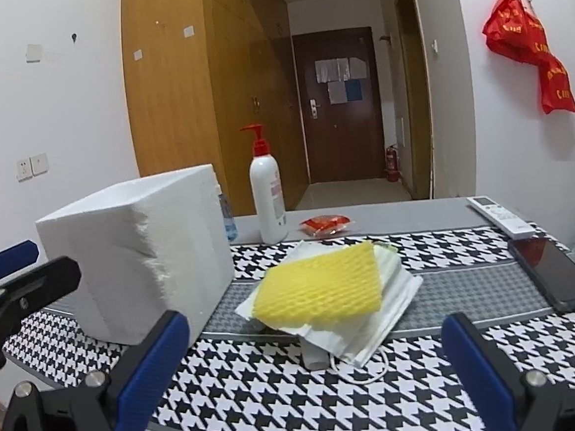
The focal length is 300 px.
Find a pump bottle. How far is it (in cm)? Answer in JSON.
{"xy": [267, 196], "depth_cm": 48.2}
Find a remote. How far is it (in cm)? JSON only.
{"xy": [502, 216], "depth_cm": 44.5}
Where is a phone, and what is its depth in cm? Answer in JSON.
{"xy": [554, 273], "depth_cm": 28.2}
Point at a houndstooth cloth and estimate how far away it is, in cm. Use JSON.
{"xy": [294, 394], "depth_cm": 22.0}
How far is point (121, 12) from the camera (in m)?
1.230
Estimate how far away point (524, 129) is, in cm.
115.1
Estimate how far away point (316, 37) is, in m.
3.398
